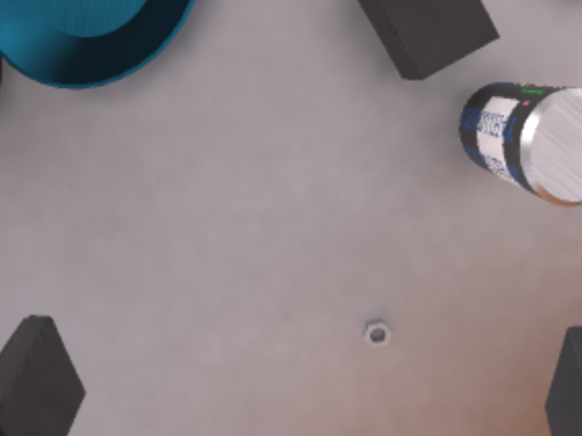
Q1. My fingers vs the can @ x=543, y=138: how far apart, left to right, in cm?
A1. right 10.2 centimeters

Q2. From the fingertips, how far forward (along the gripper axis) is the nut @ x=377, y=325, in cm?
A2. 24.5 centimeters

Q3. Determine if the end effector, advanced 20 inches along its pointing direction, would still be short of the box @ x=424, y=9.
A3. no

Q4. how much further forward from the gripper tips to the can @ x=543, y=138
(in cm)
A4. 20.0 centimeters

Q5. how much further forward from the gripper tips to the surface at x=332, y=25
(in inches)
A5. 12.6 inches

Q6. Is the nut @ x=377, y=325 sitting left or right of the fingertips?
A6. right

